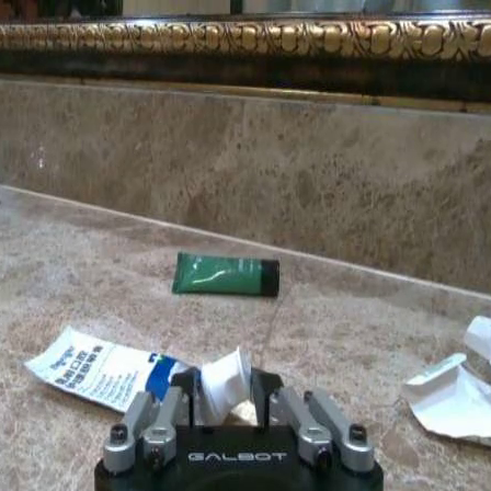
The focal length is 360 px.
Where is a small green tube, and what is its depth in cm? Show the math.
Pixel: (226, 275)
Edge pixels: (175, 272), (279, 277)
Apparent span = sqrt((279 - 175)^2 + (277 - 272)^2) = 104 px
Physical span: about 9.9 cm
Distance = focal length * physical span / apparent span = 360 * 9.9 / 104 = 34.3 cm
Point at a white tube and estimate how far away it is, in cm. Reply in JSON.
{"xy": [111, 372], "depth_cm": 25.4}
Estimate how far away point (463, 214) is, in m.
0.324
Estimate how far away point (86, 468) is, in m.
0.206
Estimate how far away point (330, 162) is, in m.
0.359
